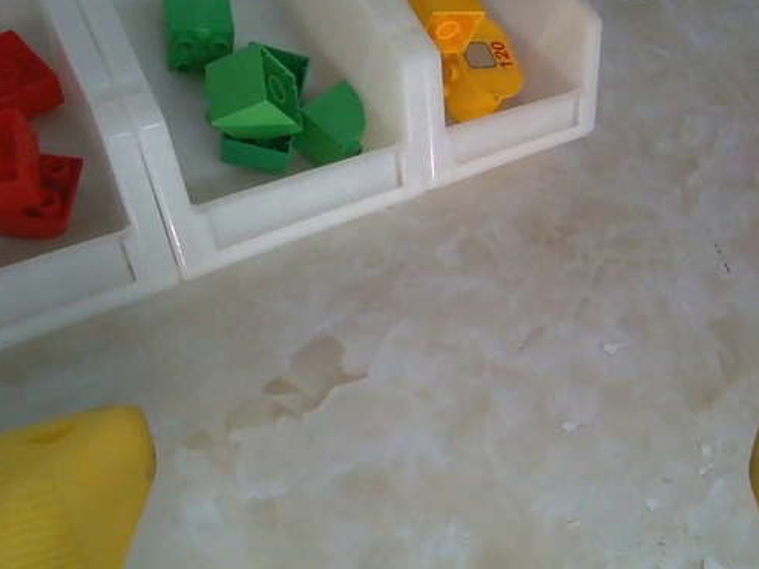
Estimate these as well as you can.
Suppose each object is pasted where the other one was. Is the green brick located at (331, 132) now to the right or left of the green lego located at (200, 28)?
left
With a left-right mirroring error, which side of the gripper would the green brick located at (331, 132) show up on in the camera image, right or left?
right
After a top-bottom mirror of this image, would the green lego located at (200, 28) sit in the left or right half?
left
